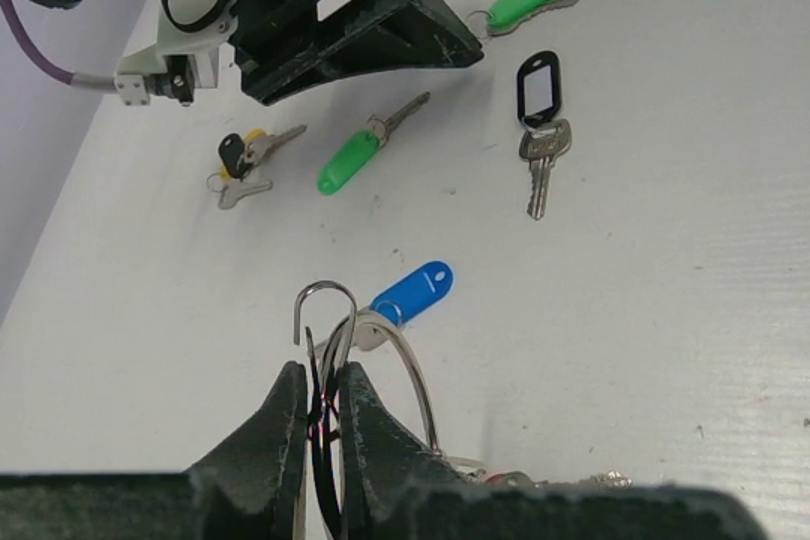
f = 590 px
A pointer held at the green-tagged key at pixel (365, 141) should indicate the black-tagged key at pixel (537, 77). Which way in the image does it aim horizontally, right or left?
right
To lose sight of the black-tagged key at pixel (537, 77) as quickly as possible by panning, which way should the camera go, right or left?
left
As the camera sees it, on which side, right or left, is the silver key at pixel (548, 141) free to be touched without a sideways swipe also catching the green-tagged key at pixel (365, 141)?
right
